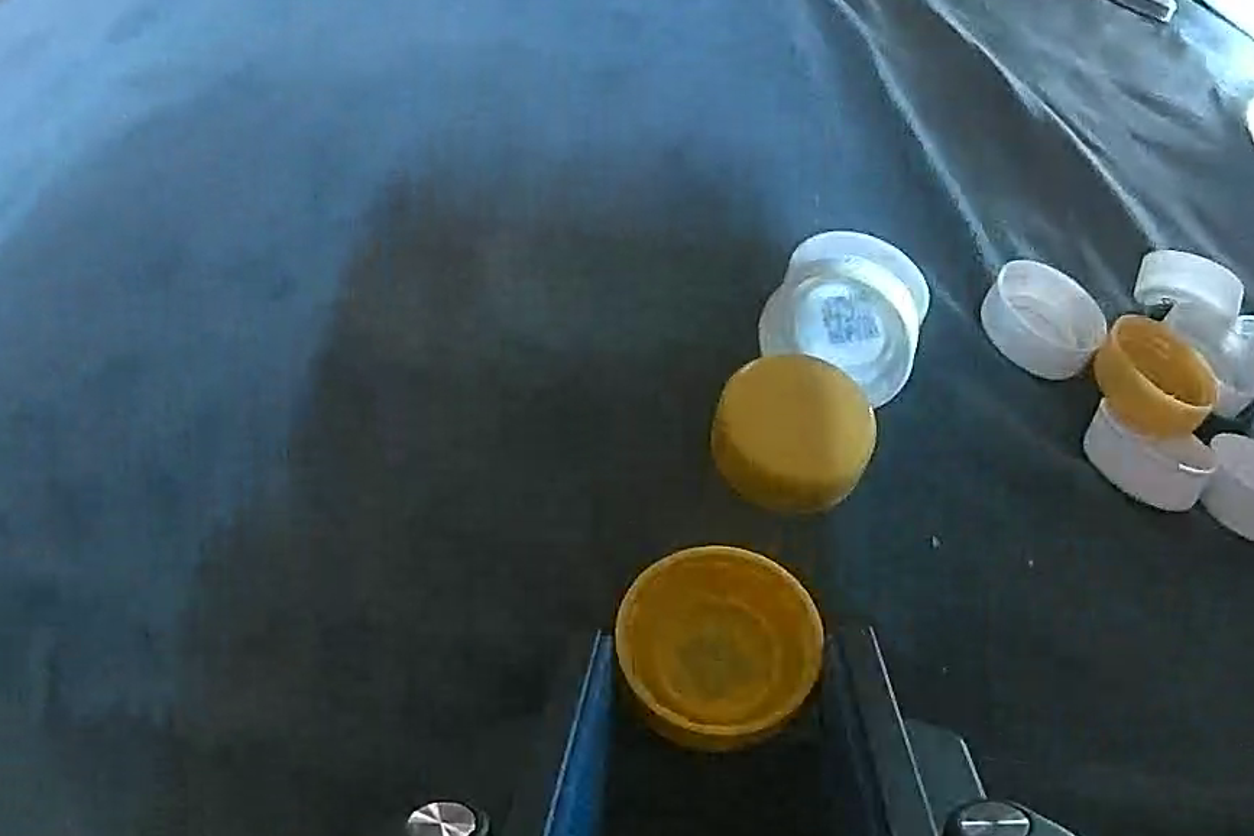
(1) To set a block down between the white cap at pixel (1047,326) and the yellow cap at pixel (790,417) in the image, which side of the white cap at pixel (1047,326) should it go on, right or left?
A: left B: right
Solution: A: left
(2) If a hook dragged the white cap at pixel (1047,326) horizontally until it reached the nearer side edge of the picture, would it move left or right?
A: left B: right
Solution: B: right
